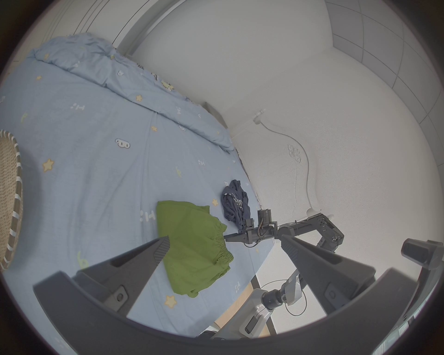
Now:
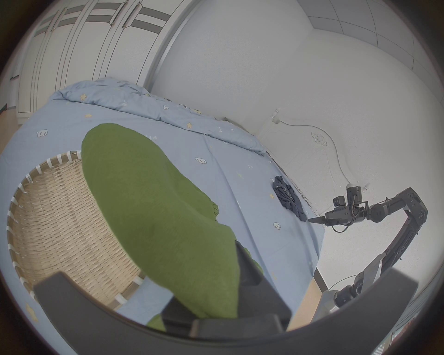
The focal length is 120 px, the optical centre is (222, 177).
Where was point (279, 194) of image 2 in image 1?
[225, 202]
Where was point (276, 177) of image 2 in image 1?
[232, 181]
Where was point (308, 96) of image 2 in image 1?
[298, 106]
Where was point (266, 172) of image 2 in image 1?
[222, 173]
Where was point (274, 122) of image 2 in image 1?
[255, 122]
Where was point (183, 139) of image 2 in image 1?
[120, 113]
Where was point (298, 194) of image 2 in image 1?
[254, 204]
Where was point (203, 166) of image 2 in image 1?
[122, 152]
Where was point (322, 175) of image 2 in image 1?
[286, 190]
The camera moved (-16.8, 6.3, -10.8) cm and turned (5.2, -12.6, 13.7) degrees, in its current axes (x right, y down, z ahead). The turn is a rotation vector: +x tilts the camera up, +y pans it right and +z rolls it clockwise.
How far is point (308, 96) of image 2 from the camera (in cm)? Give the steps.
Same point in image 1: (298, 106)
Lens distortion: too large to triangulate
Estimated depth ≈ 111.7 cm
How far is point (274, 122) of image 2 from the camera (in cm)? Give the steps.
Same point in image 1: (255, 122)
Lens distortion: too large to triangulate
Estimated depth ≈ 146.3 cm
